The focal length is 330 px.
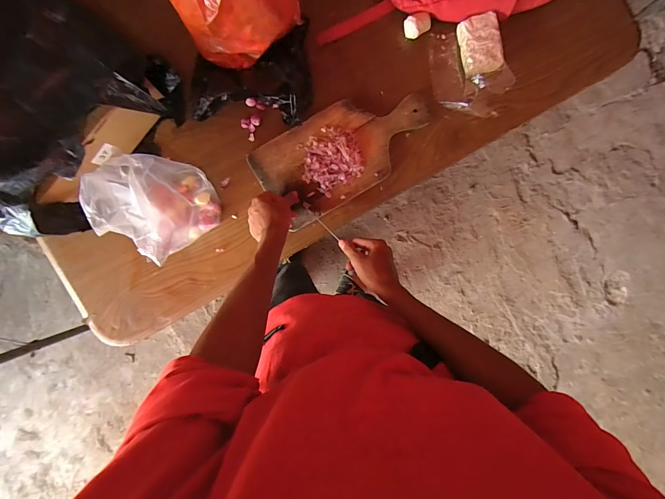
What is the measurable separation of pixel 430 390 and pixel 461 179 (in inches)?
48.80

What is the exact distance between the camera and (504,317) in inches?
54.51

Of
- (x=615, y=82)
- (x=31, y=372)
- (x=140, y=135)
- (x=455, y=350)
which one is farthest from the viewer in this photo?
(x=615, y=82)

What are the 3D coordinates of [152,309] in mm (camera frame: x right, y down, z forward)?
(-344, 114, 630)

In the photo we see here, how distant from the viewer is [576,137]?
1428mm

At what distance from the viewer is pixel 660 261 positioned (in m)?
1.41

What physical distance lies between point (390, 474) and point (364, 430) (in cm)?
3.9

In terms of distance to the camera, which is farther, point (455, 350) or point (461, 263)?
point (461, 263)

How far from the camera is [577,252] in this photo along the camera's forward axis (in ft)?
4.52

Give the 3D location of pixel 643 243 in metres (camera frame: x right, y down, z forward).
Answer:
(1.335, -0.025, 1.414)

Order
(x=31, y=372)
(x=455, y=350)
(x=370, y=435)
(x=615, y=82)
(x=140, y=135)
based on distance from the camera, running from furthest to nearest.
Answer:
(x=615, y=82) > (x=31, y=372) > (x=140, y=135) > (x=455, y=350) > (x=370, y=435)

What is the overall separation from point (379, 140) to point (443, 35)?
24.2cm

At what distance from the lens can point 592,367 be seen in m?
1.40

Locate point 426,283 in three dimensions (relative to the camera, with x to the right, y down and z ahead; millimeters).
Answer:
(393, 143, 1382)

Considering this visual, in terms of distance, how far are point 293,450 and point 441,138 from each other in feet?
1.95

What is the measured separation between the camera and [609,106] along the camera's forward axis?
1432 millimetres

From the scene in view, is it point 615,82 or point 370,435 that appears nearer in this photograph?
point 370,435

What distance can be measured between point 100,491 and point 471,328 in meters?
1.44

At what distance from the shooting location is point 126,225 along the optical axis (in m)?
0.46

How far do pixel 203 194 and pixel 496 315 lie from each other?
4.175 ft

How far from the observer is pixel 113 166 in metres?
0.45

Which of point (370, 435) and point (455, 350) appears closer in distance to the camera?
point (370, 435)

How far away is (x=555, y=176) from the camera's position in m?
1.42
